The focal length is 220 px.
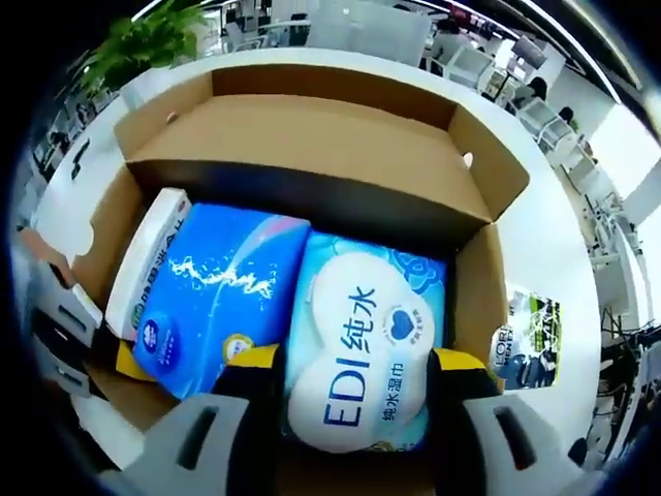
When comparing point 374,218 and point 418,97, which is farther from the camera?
point 418,97

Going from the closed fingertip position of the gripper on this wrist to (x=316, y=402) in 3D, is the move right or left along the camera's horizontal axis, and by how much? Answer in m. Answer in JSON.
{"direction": "left", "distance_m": 0.026}

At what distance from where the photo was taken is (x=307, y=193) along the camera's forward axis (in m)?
0.122

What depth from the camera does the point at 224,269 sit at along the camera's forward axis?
0.360 ft

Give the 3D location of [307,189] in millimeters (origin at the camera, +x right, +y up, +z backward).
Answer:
(-22, 36, -119)

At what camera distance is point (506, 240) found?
234mm

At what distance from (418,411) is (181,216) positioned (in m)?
0.195

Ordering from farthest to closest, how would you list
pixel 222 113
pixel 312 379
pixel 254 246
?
pixel 222 113 → pixel 254 246 → pixel 312 379

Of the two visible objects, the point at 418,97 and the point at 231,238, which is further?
the point at 418,97

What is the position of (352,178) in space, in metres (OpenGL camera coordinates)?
(0.003, 0.039, -0.110)

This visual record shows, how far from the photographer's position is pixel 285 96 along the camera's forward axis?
18.4 centimetres

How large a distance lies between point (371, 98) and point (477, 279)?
0.203 meters

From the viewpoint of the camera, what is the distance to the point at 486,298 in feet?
0.333

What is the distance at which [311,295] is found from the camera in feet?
0.367

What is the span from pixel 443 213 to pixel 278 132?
12.2 centimetres

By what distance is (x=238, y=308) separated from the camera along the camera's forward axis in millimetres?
102

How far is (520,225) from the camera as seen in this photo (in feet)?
0.827

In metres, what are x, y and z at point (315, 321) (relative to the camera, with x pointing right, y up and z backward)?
(-0.015, -0.035, -0.105)

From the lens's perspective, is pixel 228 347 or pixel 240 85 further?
pixel 240 85

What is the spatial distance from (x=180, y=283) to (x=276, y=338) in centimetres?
6.8

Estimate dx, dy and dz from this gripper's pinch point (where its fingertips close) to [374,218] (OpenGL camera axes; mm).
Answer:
(6, 76, -3)

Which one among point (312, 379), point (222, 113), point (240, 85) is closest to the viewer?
point (312, 379)

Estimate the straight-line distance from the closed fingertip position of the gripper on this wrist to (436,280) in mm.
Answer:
60

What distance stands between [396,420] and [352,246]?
4.10 inches

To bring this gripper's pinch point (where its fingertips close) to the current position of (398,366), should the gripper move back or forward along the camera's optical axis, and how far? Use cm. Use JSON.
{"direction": "back", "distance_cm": 2.8}

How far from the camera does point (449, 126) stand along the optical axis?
193 millimetres

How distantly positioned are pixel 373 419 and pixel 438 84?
2.552 feet
